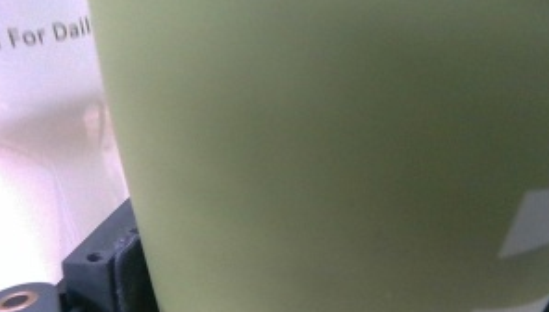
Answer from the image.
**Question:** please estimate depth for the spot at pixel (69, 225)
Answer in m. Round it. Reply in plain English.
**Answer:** The spot at pixel (69, 225) sits about 0.10 m away.

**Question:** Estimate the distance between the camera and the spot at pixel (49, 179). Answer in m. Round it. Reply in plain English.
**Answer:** I'd estimate 0.11 m.

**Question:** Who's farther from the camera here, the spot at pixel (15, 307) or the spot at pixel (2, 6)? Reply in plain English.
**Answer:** The spot at pixel (2, 6) sits farther back.

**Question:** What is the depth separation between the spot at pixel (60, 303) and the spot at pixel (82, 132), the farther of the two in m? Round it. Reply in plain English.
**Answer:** by 0.05 m

